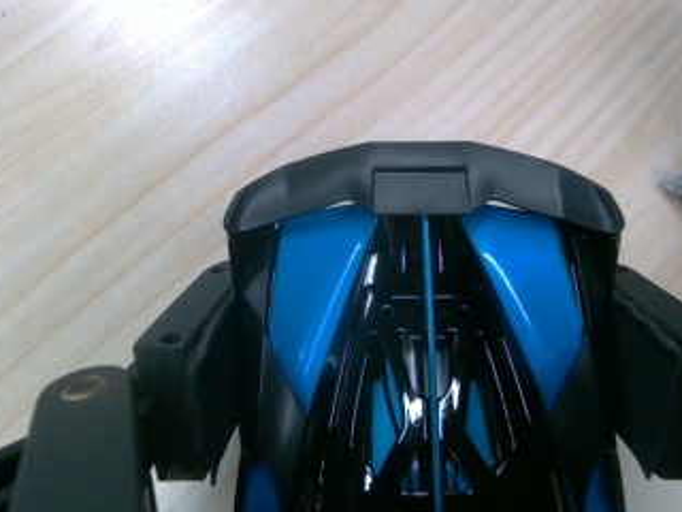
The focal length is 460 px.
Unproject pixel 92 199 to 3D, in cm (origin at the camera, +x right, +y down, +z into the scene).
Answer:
(-6.4, -1.5, 12.2)

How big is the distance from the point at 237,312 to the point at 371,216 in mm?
28

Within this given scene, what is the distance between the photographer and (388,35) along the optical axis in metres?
0.136

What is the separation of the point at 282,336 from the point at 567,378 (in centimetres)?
4.4

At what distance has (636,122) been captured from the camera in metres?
0.123

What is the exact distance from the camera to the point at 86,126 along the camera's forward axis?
0.129m

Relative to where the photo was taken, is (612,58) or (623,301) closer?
(623,301)

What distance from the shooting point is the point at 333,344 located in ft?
0.234

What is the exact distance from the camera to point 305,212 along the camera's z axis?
0.243 ft

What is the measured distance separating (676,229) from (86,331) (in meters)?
0.146

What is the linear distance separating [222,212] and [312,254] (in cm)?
5.2

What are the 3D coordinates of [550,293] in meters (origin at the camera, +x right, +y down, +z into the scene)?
(0.033, 0.006, 0.070)

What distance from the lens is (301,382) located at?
7.0 cm

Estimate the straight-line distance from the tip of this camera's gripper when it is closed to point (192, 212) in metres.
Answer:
0.058

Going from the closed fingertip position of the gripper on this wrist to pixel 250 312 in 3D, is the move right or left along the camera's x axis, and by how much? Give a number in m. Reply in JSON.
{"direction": "left", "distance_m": 0.032}

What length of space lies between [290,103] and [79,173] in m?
0.059

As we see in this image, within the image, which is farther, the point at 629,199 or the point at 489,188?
the point at 629,199

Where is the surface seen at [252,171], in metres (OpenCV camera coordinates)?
(-0.023, -0.022, 0.123)

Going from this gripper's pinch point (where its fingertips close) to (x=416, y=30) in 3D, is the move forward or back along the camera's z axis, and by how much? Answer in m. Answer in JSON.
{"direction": "forward", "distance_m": 0.025}

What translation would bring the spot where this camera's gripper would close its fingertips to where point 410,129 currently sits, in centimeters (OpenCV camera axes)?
(0.2, -4.1, 1.3)

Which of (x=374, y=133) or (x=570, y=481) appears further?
(x=374, y=133)

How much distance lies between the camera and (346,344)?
7.2 centimetres

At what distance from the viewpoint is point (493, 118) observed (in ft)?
0.411

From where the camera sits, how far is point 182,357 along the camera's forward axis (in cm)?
6.5

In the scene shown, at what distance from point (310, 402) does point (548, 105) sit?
0.106m
